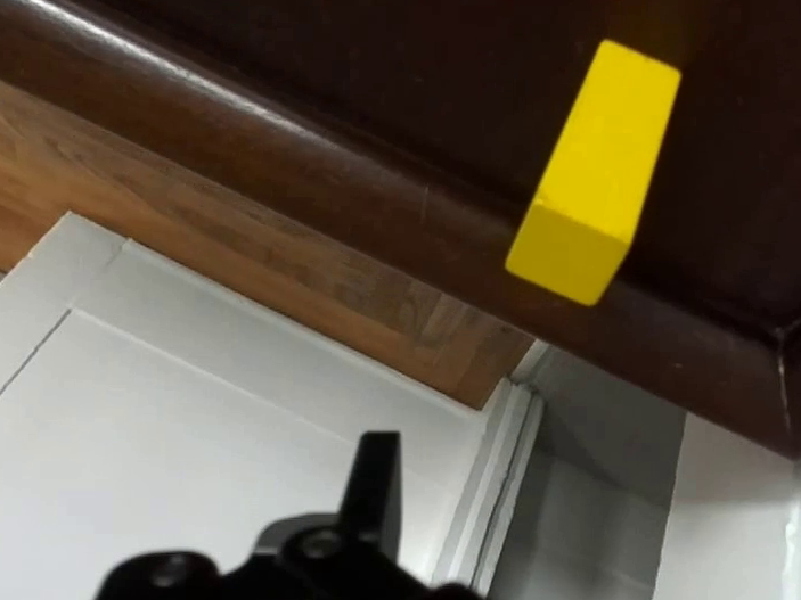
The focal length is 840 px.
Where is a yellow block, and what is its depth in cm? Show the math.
Pixel: (578, 228)
Edge pixels: (553, 153), (645, 193)
Size in pixels = sqrt((645 - 553)^2 + (193 - 153)^2) = 100 px
True size ≈ 2.6 cm
Distance from the camera = focal length * true size / size in pixels = 840 * 2.6 / 100 = 21.8 cm
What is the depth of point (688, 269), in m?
0.312
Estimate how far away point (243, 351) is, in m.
1.503
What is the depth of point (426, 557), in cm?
138.5
